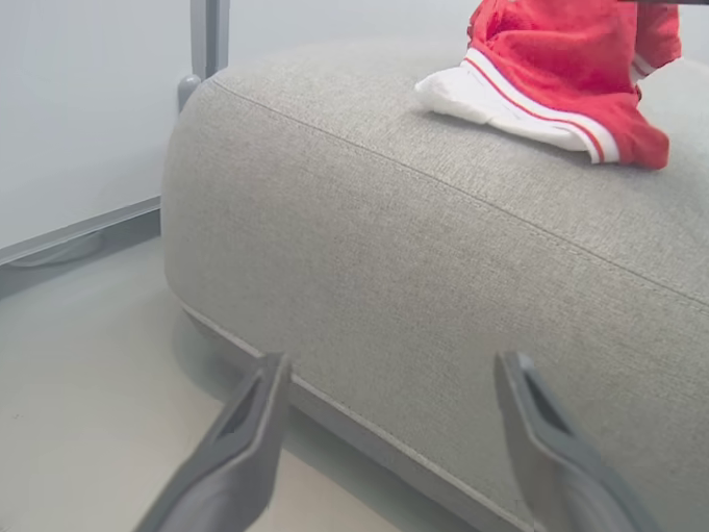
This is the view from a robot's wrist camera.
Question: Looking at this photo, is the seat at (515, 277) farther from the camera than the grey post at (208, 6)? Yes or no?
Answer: no

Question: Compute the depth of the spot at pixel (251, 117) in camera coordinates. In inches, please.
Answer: Roughly 16.3 inches.

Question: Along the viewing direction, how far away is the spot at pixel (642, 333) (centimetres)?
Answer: 27.8 centimetres or so.

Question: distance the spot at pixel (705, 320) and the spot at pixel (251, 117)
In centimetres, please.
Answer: Around 34.4 centimetres, point to point.

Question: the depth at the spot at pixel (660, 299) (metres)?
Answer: The camera is 0.277 metres from the spot at pixel (660, 299).

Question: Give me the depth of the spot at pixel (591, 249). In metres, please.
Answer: About 0.296 metres from the camera.

